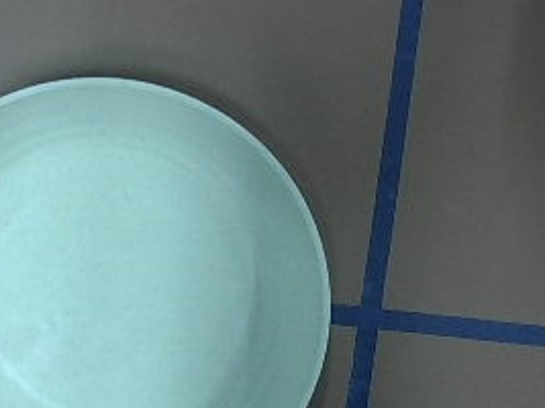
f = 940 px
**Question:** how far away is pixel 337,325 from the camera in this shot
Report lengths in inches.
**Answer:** 17.5

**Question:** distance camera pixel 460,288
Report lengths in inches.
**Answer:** 17.7

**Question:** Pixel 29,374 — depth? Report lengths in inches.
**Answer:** 16.9

